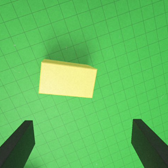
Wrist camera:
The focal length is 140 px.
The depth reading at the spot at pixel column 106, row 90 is 28 centimetres.
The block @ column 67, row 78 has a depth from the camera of 19 centimetres.
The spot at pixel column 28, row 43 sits 23 centimetres from the camera.
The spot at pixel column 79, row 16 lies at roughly 23 centimetres from the camera.
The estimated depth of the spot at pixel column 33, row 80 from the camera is 24 centimetres.
